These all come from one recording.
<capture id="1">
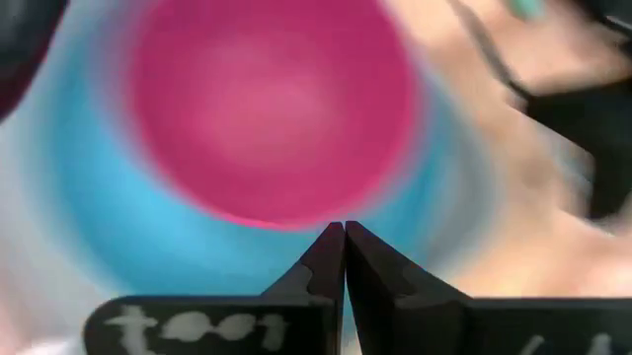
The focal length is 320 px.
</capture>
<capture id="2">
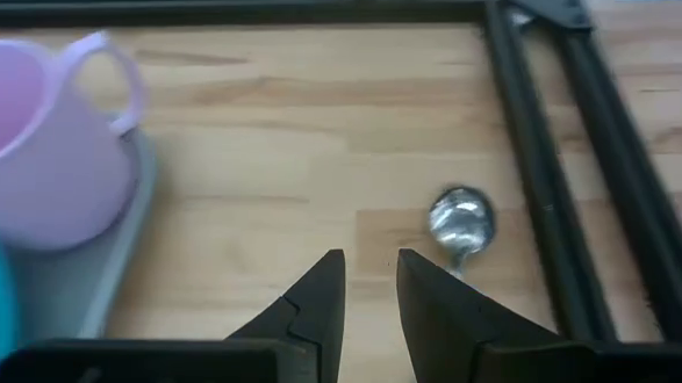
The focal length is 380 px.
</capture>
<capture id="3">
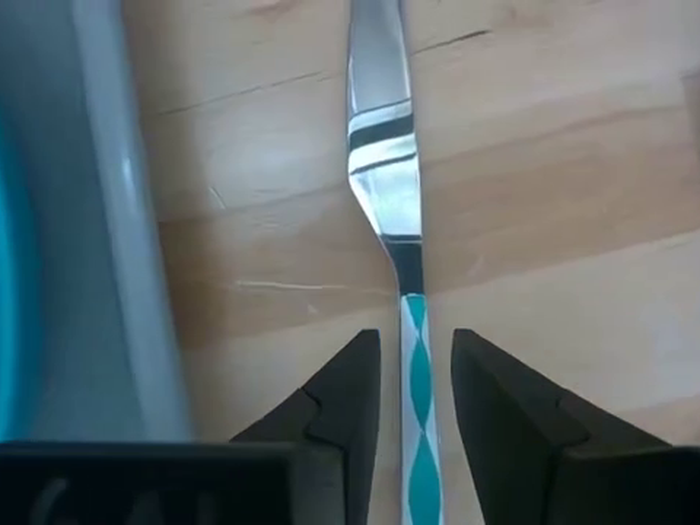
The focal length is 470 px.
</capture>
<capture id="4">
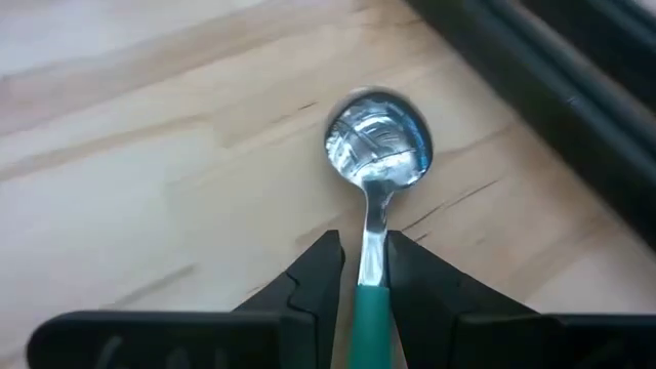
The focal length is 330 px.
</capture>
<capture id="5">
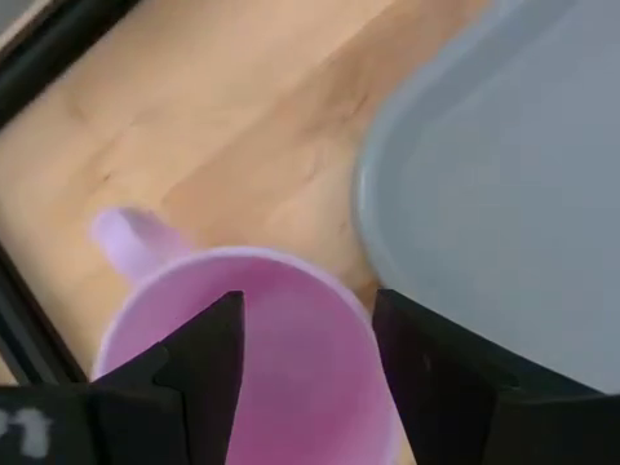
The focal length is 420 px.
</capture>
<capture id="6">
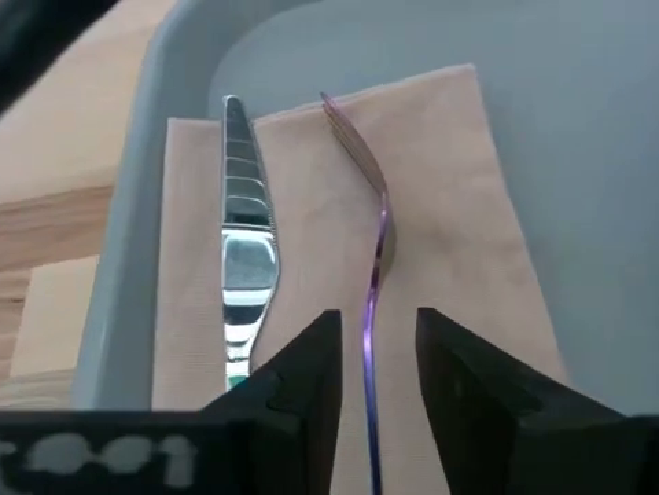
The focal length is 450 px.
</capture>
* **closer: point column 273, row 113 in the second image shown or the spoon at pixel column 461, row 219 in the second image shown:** spoon at pixel column 461, row 219 in the second image shown
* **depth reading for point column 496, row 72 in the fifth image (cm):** 19.9
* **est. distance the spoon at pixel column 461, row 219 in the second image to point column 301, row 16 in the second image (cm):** 23.0
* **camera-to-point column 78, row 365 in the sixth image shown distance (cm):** 13.5
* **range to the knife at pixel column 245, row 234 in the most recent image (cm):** 15.4
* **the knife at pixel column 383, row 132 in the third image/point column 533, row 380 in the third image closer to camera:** point column 533, row 380 in the third image
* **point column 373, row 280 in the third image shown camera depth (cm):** 12.9
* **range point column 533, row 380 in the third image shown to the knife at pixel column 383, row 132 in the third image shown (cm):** 7.7
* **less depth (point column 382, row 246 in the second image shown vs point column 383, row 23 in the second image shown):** point column 382, row 246 in the second image shown
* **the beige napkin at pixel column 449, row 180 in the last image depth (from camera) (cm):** 14.7
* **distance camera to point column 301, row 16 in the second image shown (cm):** 33.5
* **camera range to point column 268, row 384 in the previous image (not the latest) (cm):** 19.6
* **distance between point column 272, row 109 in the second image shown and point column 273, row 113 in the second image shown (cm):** 0.4
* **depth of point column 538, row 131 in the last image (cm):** 15.5
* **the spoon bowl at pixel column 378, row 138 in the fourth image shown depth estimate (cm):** 10.7
